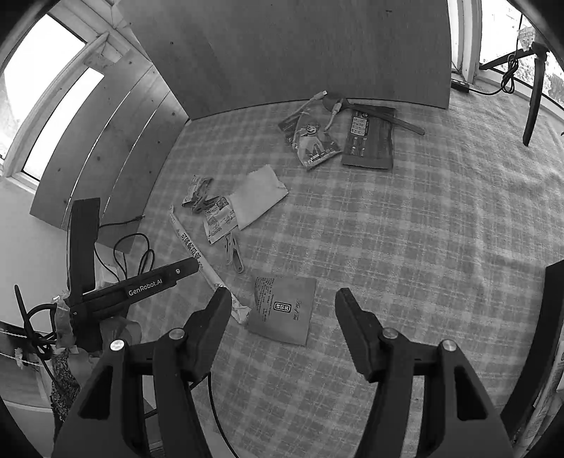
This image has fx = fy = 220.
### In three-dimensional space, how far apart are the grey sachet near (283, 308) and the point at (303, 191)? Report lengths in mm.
approx 144 millimetres

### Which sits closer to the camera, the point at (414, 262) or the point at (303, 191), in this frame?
It looks like the point at (414, 262) is nearer.

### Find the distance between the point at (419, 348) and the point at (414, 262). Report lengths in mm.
Just about 153 millimetres.

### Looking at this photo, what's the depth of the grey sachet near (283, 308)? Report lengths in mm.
It's 228 millimetres away.

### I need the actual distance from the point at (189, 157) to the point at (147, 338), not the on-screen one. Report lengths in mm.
It's about 366 millimetres.

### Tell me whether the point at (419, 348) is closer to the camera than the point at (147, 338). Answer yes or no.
Yes

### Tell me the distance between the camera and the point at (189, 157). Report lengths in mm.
It's about 401 millimetres away.

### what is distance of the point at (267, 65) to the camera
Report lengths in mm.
It's roughly 280 millimetres from the lens.

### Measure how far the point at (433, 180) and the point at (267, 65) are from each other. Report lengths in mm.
About 306 millimetres, straight-line.

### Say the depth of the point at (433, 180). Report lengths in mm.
It's about 207 millimetres away.

